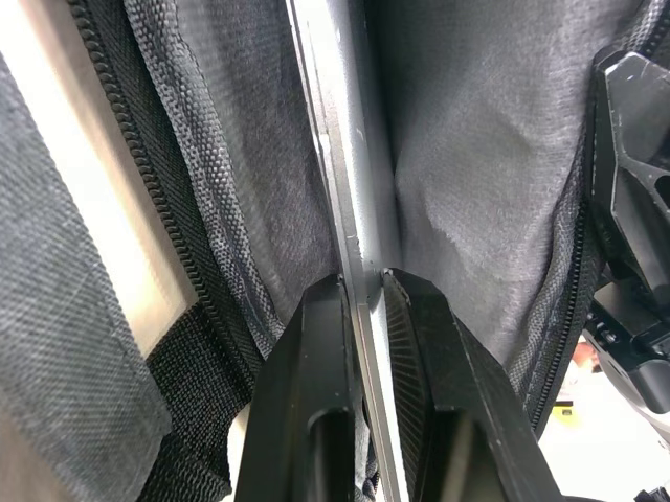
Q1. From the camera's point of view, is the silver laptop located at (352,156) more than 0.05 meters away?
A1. yes

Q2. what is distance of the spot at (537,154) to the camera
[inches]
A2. 3 inches

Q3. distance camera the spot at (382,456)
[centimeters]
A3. 12 centimeters

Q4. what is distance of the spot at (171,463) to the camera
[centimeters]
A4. 8 centimeters

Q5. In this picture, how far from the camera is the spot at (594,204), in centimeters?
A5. 8 centimeters

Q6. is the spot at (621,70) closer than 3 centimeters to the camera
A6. no

